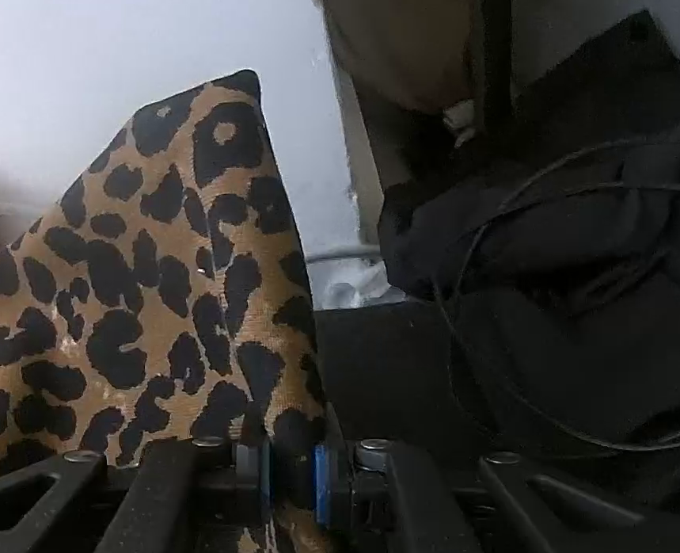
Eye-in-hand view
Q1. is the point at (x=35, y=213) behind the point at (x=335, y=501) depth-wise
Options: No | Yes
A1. Yes

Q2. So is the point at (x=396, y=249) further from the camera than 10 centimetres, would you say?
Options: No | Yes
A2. Yes

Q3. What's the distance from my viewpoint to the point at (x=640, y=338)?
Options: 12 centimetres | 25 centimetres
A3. 25 centimetres

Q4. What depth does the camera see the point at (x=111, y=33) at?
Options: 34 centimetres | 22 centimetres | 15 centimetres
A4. 22 centimetres

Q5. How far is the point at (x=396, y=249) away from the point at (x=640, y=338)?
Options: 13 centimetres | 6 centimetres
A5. 13 centimetres

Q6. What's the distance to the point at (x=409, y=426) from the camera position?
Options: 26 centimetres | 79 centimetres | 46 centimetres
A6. 26 centimetres

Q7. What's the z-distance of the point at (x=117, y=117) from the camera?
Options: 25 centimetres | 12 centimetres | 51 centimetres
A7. 25 centimetres

